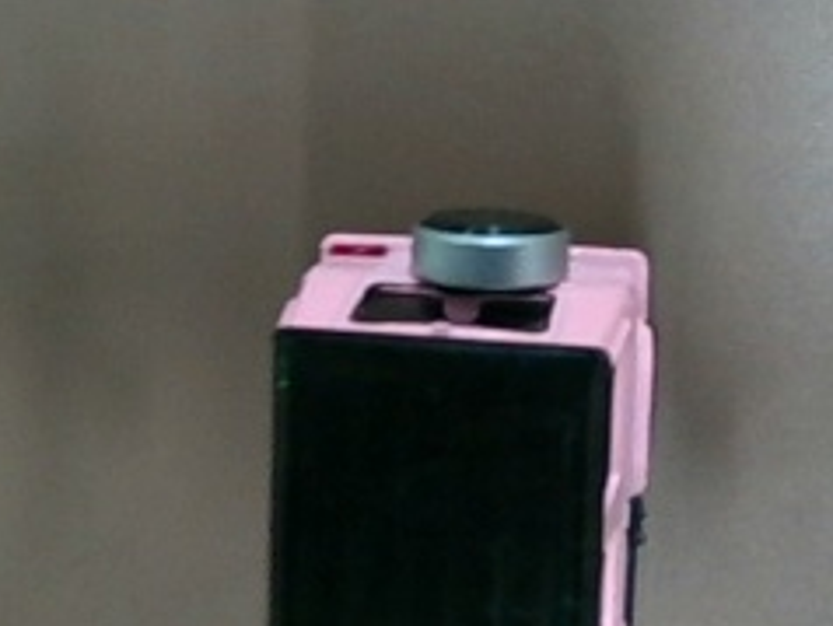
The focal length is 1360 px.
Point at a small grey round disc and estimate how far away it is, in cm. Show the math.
Position in the image: (484, 250)
Endpoints: (414, 250), (568, 250)
Size in pixels = 568 - 414 = 154 px
True size: about 2.0 cm
Distance = focal length * true size / size in pixels = 1360 * 2.0 / 154 = 17.7 cm
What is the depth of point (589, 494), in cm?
16.2
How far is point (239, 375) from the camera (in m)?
0.227
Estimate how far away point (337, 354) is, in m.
0.164
